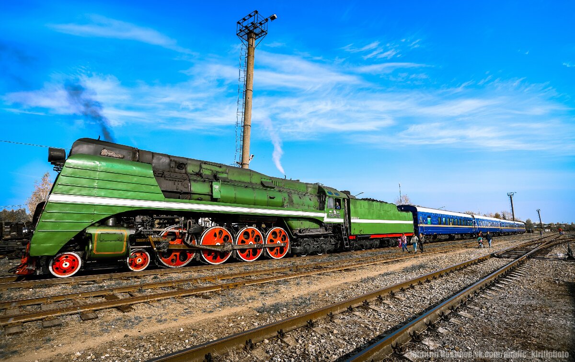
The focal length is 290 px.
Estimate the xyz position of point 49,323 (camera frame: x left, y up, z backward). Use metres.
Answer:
(3.91, -2.34, -4.76)

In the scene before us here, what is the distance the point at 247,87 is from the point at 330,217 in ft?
46.3

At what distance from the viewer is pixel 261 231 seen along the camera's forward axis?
514 inches

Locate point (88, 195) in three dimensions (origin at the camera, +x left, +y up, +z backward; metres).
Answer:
(5.53, -0.39, -8.05)

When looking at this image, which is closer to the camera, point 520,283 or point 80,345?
point 80,345

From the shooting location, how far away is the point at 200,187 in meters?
10.7

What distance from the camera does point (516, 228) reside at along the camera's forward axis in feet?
190

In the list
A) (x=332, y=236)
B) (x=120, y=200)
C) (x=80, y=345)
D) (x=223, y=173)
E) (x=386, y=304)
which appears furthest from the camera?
(x=332, y=236)

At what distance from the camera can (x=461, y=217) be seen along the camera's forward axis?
35.6 meters

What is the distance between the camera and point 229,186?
37.8 ft

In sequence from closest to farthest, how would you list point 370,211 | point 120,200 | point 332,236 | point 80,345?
point 80,345
point 120,200
point 332,236
point 370,211

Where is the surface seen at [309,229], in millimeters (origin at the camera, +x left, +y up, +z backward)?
(-1148, -2481, -14930)

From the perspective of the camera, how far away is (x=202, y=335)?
14.6 feet

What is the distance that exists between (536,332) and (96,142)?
1154 cm

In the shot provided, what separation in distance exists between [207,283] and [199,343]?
386cm

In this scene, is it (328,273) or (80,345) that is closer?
(80,345)

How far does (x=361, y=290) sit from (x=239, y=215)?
5945mm

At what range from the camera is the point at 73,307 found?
17.3ft

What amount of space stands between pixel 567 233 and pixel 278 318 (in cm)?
8269

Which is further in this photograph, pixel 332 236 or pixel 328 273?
pixel 332 236

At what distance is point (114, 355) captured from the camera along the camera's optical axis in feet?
12.5

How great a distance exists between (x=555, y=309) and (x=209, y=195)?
33.3 ft

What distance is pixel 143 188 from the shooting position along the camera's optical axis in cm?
908
